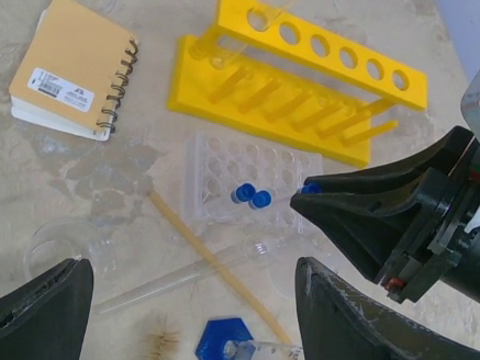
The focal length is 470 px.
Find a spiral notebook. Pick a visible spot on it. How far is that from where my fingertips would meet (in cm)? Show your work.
Where the fingertips would meet: at (192, 268), depth ≈ 14.8 cm
Spiral notebook: at (75, 68), depth ≈ 39.2 cm
Forward = object depth - fingertip depth = 39.2 - 14.8 = 24.4 cm
Right of the fingertips ≈ -11.0 cm
Down from the fingertips ≈ -12.5 cm
Straight-line distance = √(forward² + right² + down²) = √(24.4² + (-11.0)² + (-12.5)²) = 29.5 cm
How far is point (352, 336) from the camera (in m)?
0.088
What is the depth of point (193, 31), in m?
0.471
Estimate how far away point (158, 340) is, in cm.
38.5
